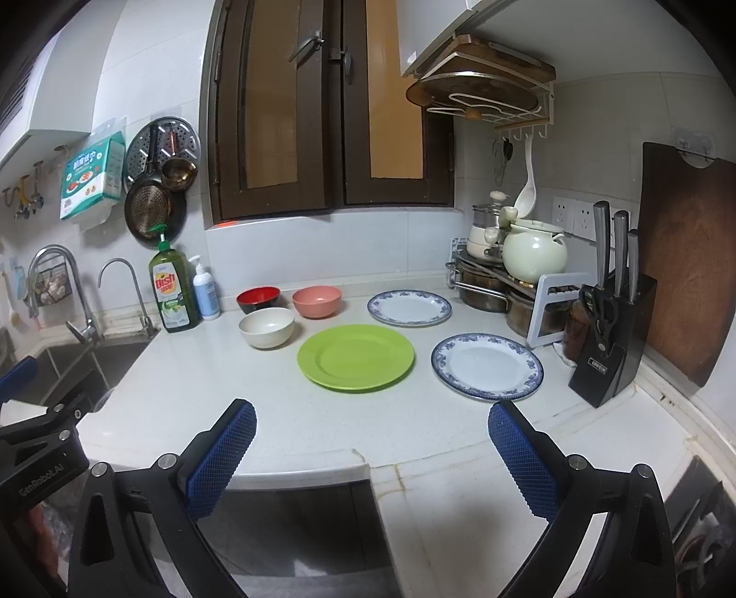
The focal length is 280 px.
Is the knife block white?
No, the knife block is black.
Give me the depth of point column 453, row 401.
40.6 centimeters.
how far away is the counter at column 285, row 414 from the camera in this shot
38.9 centimeters.
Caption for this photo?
Plates and bowls on a kitchen counter
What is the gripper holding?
The gripper isn't holding anything.
